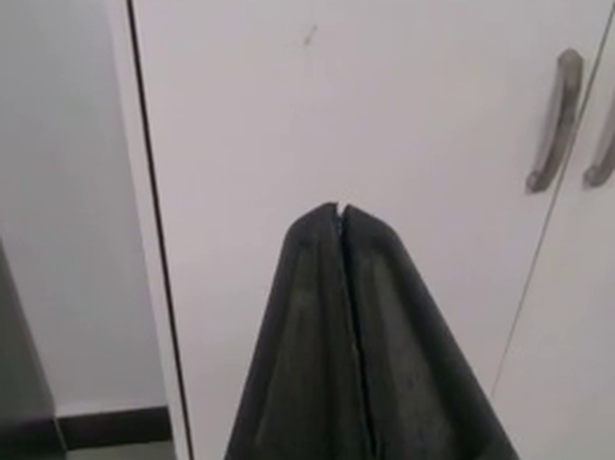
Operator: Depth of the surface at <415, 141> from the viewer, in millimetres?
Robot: 404
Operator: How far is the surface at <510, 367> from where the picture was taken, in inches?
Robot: 21.7
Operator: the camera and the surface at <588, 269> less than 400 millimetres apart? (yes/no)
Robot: no
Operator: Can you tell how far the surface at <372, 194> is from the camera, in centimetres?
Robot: 42.4
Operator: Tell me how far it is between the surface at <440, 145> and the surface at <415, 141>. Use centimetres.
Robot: 1.5
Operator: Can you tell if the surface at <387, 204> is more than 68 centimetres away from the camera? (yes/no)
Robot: no
